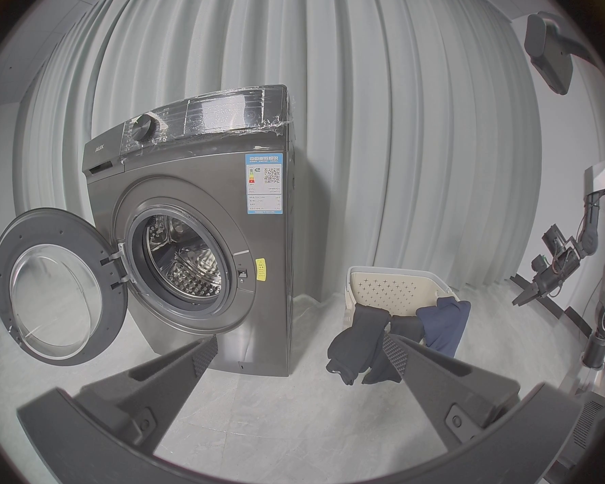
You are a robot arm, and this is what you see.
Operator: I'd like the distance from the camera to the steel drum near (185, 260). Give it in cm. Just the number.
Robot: 68.3
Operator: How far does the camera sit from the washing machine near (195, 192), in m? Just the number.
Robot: 0.312
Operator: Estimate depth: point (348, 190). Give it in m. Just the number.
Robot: 0.850
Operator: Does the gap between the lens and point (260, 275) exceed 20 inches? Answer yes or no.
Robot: No.
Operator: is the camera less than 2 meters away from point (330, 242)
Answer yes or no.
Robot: Yes.
